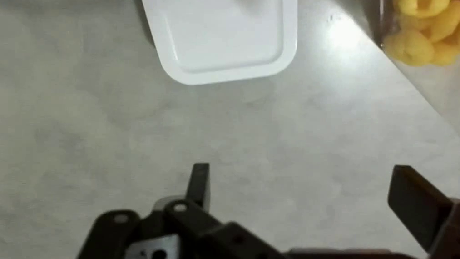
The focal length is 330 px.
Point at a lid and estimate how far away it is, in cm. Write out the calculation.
Position in the image: (231, 32)
Opposite edges: (149, 29), (297, 29)
Apparent size = 297 - 149 = 148 px
Physical size: about 12.2 cm
Depth = focal length * physical size / apparent size = 330 * 12.2 / 148 = 27.2 cm
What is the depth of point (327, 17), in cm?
27.2
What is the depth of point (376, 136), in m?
0.351
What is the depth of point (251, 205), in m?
0.416
